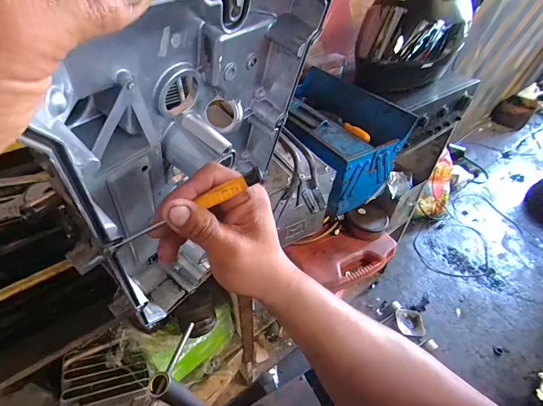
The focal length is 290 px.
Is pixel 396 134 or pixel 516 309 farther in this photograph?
pixel 516 309

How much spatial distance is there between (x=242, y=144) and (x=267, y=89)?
0.094 m

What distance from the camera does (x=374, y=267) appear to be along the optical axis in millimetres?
1043

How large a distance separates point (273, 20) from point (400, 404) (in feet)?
1.221

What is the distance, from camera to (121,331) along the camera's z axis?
27.90 inches

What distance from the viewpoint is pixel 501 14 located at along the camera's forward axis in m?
1.963

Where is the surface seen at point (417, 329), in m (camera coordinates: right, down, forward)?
(0.602, 0.524, 1.247)

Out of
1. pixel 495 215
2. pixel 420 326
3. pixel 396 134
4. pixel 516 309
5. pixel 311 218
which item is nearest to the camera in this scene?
pixel 311 218

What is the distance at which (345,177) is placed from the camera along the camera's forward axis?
23.85 inches

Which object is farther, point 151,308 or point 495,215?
point 495,215

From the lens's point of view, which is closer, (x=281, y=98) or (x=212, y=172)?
(x=212, y=172)

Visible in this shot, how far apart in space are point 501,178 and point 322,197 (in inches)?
86.56

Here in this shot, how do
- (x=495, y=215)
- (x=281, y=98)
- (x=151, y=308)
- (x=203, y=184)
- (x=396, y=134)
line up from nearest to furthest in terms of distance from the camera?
(x=203, y=184) < (x=281, y=98) < (x=151, y=308) < (x=396, y=134) < (x=495, y=215)

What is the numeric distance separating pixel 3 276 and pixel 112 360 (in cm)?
41.9

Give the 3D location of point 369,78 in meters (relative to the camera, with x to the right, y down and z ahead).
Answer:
(0.283, -0.361, 0.853)

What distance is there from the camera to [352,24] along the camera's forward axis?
3.072 feet

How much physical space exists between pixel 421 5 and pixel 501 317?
1522mm

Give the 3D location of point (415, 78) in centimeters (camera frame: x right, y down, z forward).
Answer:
(37.2, -32.5, 77.0)

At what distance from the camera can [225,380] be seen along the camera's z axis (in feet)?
2.673

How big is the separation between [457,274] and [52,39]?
1.967 m

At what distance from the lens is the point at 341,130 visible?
25.45 inches

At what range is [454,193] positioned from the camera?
2.139 m

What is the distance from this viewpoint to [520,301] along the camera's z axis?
156.5 centimetres
